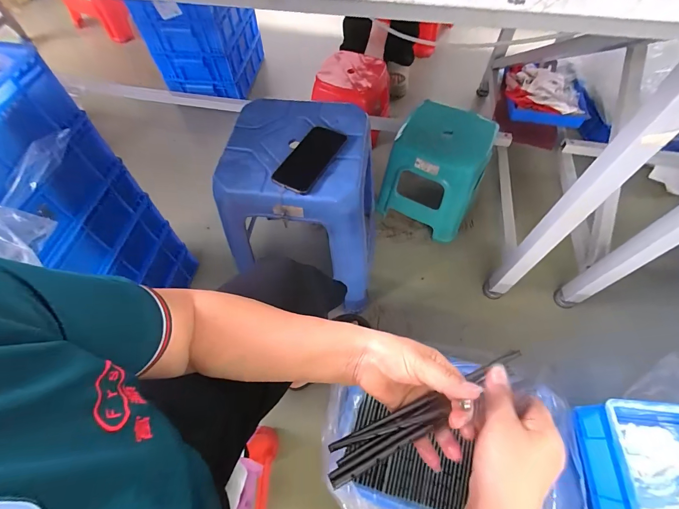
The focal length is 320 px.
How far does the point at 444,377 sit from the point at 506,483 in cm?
8.8

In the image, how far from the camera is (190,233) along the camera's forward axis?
1.050 metres

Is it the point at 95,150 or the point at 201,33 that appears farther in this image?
the point at 201,33

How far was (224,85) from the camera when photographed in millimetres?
1275

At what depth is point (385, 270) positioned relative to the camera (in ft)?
3.119

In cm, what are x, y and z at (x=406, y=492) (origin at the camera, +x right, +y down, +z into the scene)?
(13.0, 46.5, 63.2)

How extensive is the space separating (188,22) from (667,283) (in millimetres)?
1664

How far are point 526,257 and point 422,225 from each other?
348mm

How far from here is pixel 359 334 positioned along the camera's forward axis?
34.6 cm

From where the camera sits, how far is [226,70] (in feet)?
4.046

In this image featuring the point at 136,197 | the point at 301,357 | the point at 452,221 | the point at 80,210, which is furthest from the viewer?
the point at 452,221

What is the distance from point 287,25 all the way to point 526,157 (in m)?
1.231

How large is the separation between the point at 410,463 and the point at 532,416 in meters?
0.469

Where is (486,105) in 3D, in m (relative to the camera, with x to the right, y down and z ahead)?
(0.615, -0.621, 1.354)

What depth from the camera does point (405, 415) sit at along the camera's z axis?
334 millimetres

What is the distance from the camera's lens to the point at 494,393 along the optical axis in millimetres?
305

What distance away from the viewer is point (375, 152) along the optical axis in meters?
1.265

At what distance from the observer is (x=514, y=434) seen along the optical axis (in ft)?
0.907

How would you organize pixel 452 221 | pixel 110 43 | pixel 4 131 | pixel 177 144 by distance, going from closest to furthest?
pixel 4 131 < pixel 452 221 < pixel 177 144 < pixel 110 43

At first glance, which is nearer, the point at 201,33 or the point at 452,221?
the point at 452,221

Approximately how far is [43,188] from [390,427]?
0.618 m

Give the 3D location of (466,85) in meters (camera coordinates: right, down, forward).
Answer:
(0.510, -0.683, 1.306)
